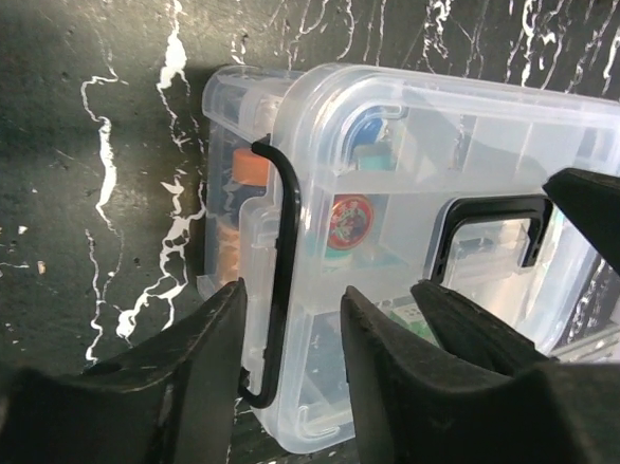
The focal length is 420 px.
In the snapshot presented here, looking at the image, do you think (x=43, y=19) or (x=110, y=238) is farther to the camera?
(x=110, y=238)

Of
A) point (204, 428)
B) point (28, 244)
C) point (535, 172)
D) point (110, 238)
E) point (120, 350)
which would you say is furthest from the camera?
point (120, 350)

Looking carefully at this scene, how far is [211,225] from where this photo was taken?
9.92 inches

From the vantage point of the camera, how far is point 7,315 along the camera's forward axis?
0.732 ft

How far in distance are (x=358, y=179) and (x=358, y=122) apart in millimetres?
20

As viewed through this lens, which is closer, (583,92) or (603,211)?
(603,211)

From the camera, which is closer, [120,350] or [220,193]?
[220,193]

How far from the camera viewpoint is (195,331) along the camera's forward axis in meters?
0.094

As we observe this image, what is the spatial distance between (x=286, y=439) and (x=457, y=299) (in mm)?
95

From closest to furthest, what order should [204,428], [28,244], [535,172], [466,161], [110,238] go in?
[204,428], [466,161], [535,172], [28,244], [110,238]

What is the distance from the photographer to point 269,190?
150 millimetres

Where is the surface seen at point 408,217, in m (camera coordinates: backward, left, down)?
(-0.164, -0.039, -0.006)

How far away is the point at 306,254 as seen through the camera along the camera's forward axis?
0.478 feet

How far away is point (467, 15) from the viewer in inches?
12.06

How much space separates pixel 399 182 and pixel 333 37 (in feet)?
0.489

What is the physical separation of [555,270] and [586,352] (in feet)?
1.924

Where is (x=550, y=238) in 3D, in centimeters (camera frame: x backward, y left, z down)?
(-22.7, -13.0, 0.3)

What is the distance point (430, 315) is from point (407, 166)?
0.056m

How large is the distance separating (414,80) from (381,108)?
0.017 meters

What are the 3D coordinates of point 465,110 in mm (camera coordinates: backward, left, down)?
(-155, -57, -45)

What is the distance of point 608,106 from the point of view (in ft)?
0.670

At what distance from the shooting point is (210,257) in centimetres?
26.0

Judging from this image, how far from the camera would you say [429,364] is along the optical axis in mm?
77
